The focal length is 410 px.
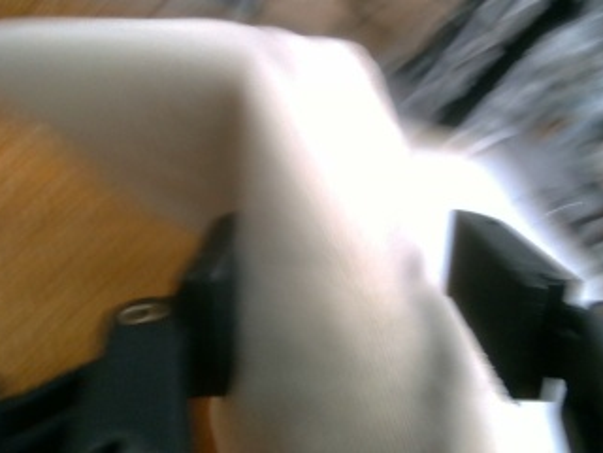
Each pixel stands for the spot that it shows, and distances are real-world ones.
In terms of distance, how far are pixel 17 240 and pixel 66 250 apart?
22 mm

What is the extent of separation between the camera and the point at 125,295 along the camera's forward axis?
0.221m

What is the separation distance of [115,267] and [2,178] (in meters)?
0.077

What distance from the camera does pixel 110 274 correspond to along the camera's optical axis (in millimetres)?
225

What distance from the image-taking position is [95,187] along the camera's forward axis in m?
0.252

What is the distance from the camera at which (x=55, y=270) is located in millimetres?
212

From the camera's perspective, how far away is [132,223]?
0.820 feet

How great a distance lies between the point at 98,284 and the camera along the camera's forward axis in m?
0.220

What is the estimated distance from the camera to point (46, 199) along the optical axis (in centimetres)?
23.2

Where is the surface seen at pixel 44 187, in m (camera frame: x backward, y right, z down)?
(-0.236, -0.146, -0.022)

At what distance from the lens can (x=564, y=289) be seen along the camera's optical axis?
0.072 meters

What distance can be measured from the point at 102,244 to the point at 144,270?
2.7cm

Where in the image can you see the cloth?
(311, 170)

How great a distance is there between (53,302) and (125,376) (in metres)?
0.176

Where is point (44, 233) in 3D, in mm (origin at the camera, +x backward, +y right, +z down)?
(-221, -137, 3)
